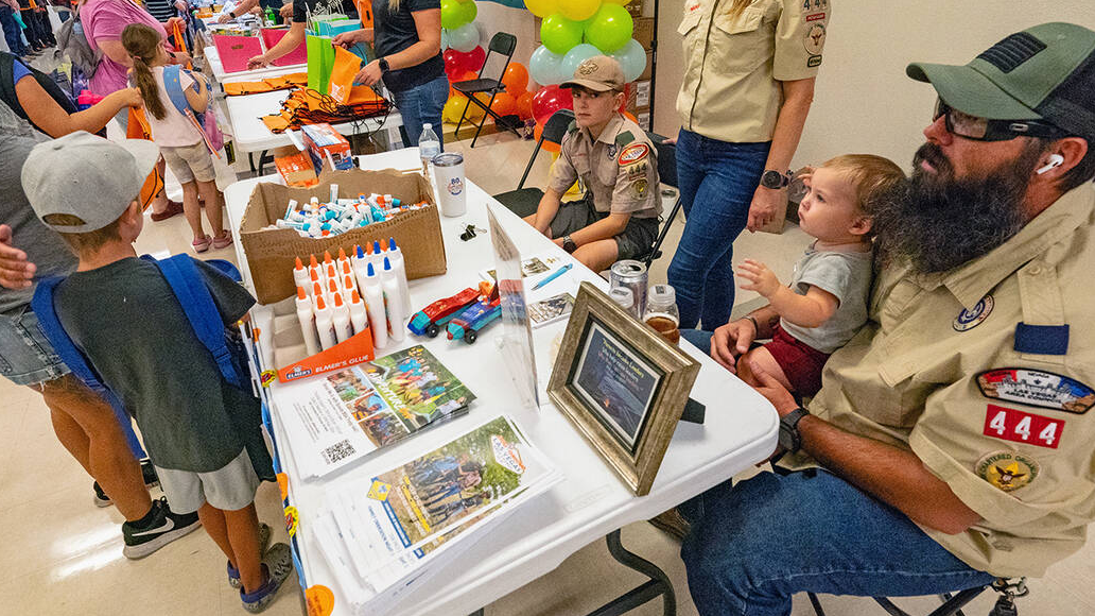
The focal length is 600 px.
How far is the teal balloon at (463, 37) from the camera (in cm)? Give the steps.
Edge pixels: (442, 37), (480, 37)
True span ≈ 37.5 cm
Span in the image = 480 - 442 = 38 px
Depth = focal length × true span / span in the image = 600 × 37.5 / 38 = 592.1 cm
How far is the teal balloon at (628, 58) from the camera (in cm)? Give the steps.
Edge pixels: (625, 45), (640, 76)
True span ≈ 23.3 cm
Span in the image = √((640 - 625)² + (76 - 45)²) = 34 px
Depth = focal length × true span / span in the image = 600 × 23.3 / 34 = 411.2 cm
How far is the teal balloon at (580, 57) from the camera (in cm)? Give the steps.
Edge pixels: (559, 73), (594, 45)
True span ≈ 29.0 cm
Span in the image = √((594 - 559)² + (73 - 45)²) = 45 px
Depth = focal length × true span / span in the image = 600 × 29.0 / 45 = 386.7 cm
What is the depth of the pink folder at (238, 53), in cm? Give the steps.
Edge pixels: (216, 50), (263, 50)
True span ≈ 32.1 cm
Span in the image = 263 - 216 = 47 px
Depth = focal length × true span / span in the image = 600 × 32.1 / 47 = 409.8 cm
